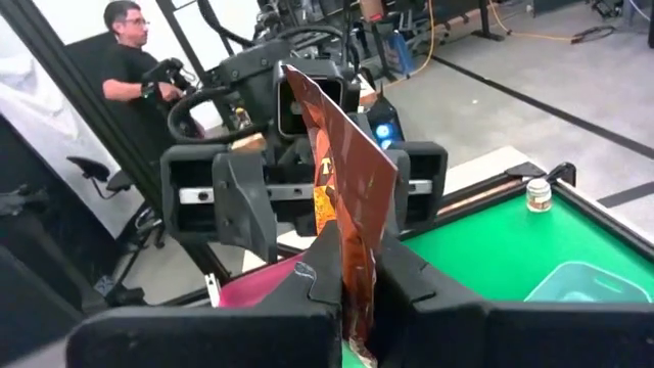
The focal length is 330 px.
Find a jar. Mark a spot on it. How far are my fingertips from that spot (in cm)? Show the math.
Where the fingertips would meet: at (357, 238), depth: about 10.9 cm
Jar: at (539, 189), depth: about 63.8 cm
Ahead = object depth - fingertip depth = 63.8 - 10.9 = 52.9 cm
Right of the fingertips: about 40.3 cm
Down from the fingertips: about -0.4 cm
Straight-line distance = sqrt(ahead^2 + right^2 + down^2) = sqrt(52.9^2 + 40.3^2 + (-0.4)^2) = 66.5 cm
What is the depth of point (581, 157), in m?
1.954
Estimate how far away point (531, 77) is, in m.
3.052
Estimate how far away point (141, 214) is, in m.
3.124
